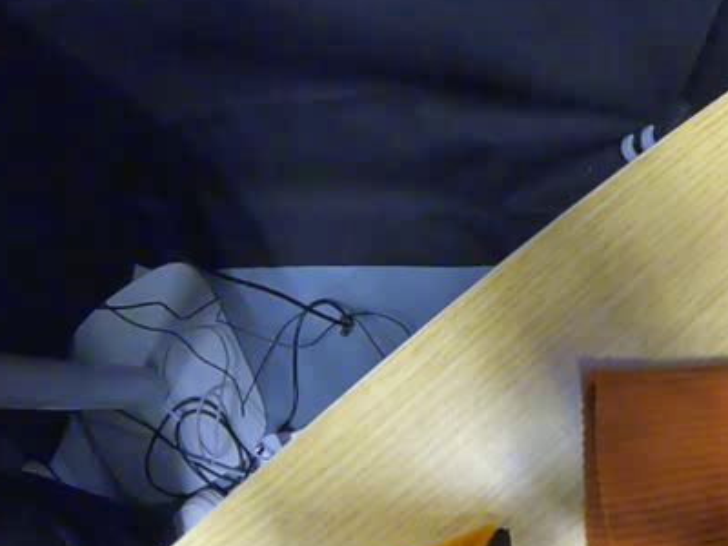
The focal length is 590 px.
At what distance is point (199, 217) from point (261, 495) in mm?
935

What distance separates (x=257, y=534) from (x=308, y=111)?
0.727 m

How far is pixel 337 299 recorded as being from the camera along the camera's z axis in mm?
997

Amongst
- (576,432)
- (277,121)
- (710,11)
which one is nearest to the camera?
(576,432)

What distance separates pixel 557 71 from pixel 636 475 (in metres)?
0.585

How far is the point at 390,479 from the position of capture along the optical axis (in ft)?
0.479

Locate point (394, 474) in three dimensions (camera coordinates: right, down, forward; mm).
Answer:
(5, 58, 146)

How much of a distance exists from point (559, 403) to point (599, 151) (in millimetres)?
697

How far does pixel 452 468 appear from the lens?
0.466 feet

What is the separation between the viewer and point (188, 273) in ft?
3.286

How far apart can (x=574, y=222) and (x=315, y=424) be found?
3.65 inches

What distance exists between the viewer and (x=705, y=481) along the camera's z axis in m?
0.122

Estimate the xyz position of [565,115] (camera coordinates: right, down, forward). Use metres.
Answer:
(0.243, -0.234, 0.694)

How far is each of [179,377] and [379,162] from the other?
0.514m

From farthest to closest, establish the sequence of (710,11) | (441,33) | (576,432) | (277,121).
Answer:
1. (277,121)
2. (441,33)
3. (710,11)
4. (576,432)

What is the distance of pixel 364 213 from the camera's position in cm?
95.0

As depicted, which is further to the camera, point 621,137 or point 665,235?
point 621,137

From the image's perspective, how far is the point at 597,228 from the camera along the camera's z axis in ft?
0.476

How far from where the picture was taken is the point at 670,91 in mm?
571

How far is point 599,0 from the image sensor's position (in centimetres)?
46.9

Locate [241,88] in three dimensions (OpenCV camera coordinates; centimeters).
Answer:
(-18.8, -27.0, 74.8)

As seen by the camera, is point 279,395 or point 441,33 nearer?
point 441,33

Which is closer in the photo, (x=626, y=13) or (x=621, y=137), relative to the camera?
(x=626, y=13)
